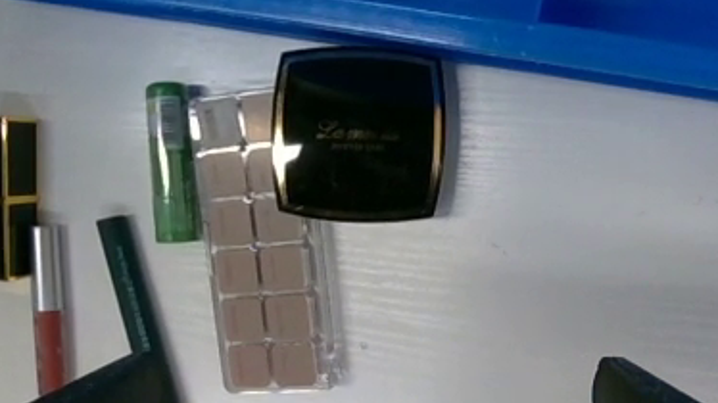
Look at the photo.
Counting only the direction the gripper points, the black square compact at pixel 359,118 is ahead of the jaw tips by 14.9 centimeters.
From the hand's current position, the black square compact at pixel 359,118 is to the left.
